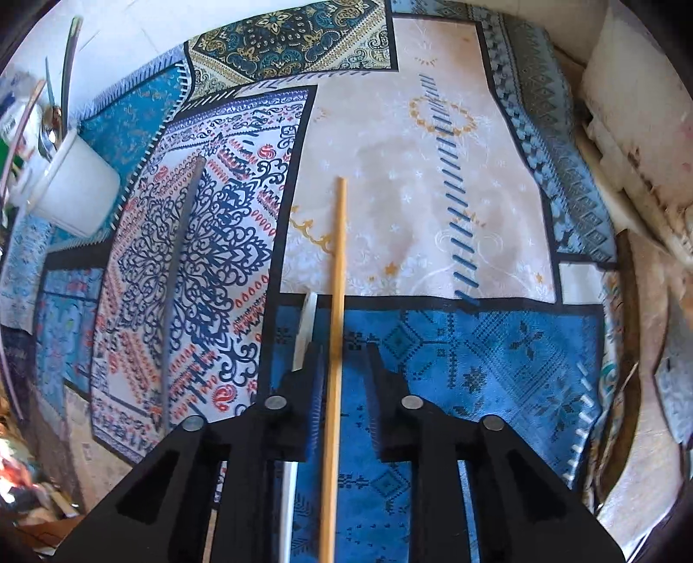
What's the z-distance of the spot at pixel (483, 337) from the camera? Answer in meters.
around 0.120 metres

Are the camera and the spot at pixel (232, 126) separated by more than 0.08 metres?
yes

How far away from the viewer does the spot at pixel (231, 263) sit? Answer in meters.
around 0.150 metres

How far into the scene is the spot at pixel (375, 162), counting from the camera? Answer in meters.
around 0.157 metres

